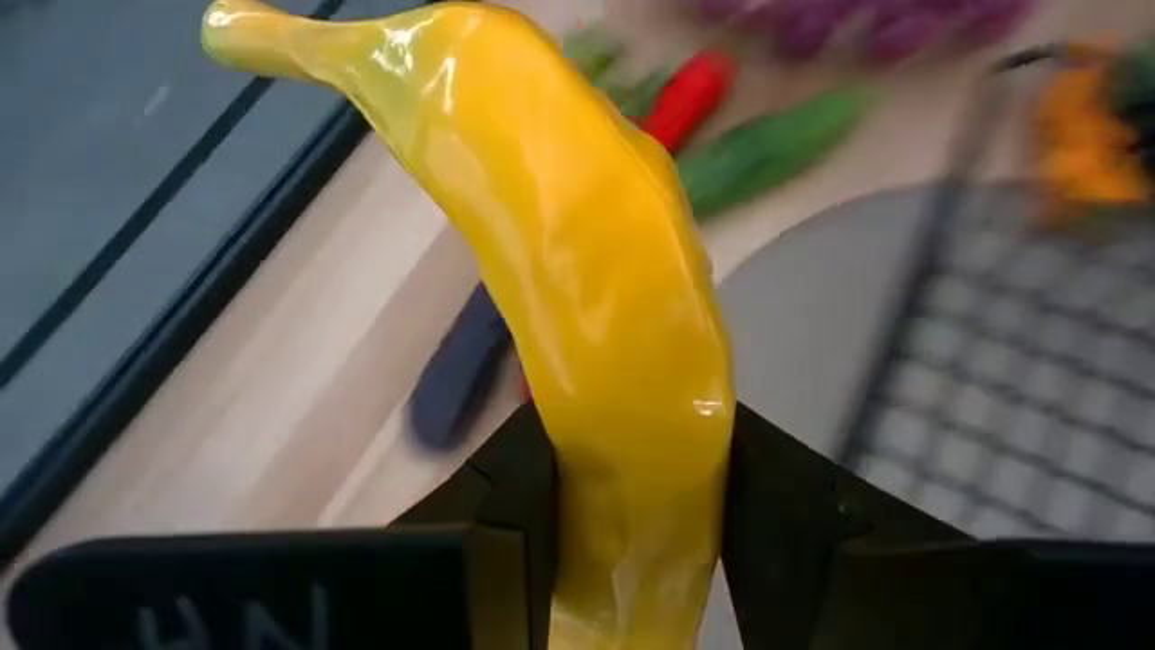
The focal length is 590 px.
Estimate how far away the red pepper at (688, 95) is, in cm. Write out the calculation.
True size ~ 3.5 cm
Edges: (671, 80), (710, 115)
Size in the image = sqrt((710 - 671)**2 + (115 - 80)**2) = 52 px
Distance from the camera = focal length * true size / size in the image = 590 * 3.5 / 52 = 39.7 cm
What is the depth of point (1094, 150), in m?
0.334
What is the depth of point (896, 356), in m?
0.333
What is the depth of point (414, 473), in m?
0.330
